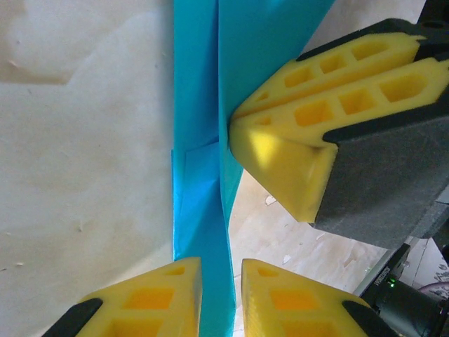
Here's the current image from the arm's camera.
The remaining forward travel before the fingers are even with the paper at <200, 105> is 0.022 m.
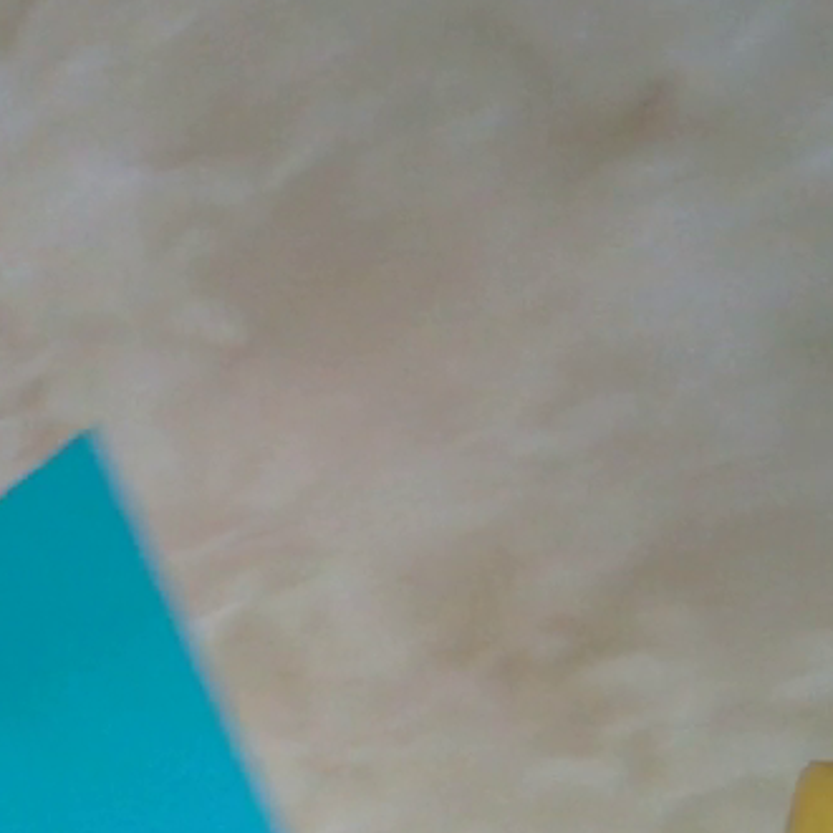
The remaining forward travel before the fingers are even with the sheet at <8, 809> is 0.093 m.
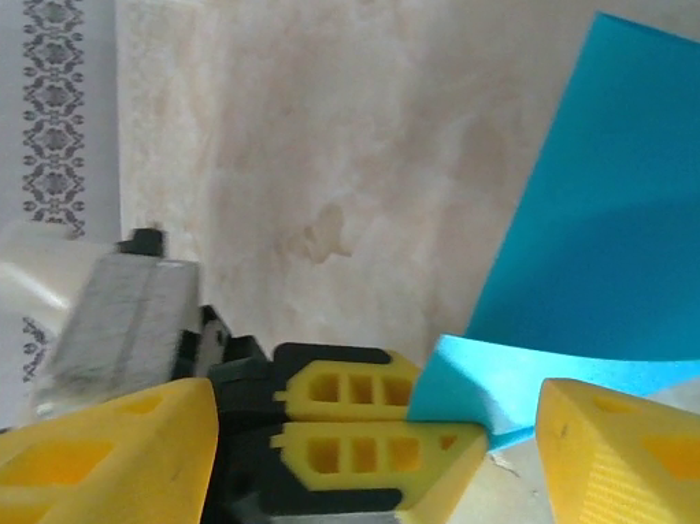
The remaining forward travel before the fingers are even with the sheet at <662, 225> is 0.040 m.
